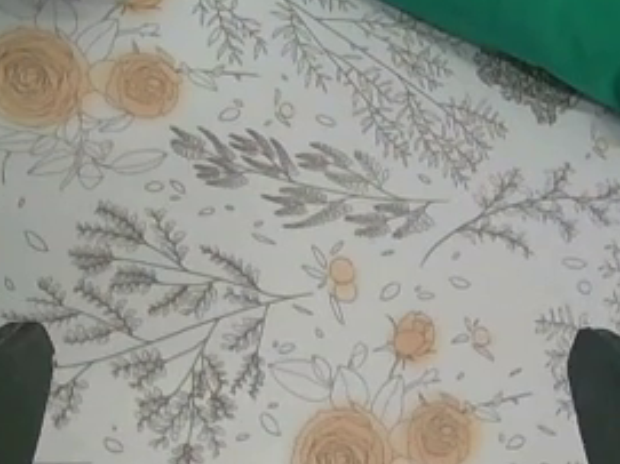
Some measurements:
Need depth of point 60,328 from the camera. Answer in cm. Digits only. 31.3
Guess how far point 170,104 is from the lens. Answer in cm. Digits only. 34.3
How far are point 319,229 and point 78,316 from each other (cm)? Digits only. 9.7
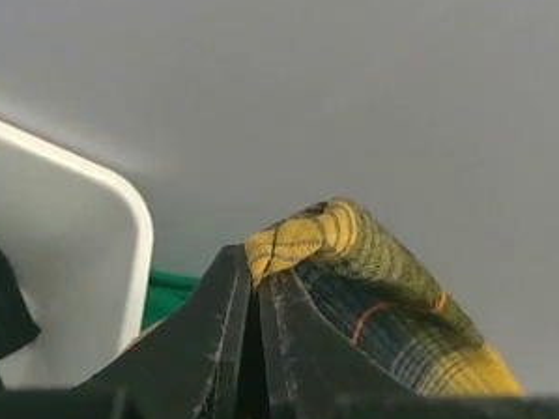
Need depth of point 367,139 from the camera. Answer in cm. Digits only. 44.1
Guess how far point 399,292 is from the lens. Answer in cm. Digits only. 17.2
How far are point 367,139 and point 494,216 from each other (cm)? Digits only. 11.3
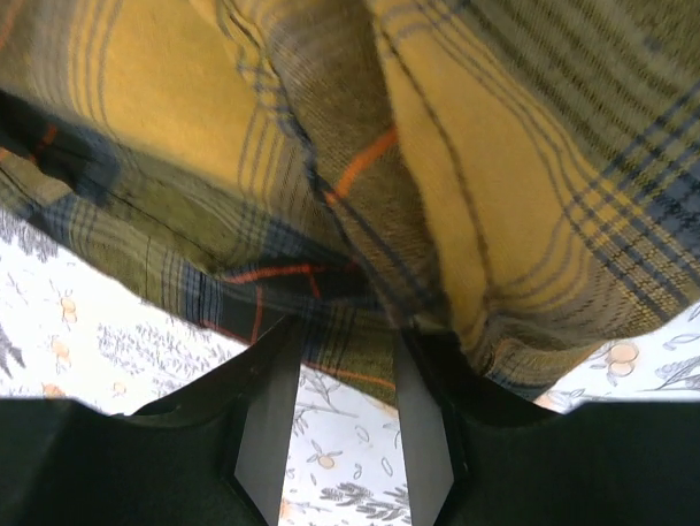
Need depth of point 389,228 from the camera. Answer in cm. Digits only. 9.1
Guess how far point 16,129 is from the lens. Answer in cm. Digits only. 13.7
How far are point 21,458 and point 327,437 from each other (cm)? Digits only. 22.5
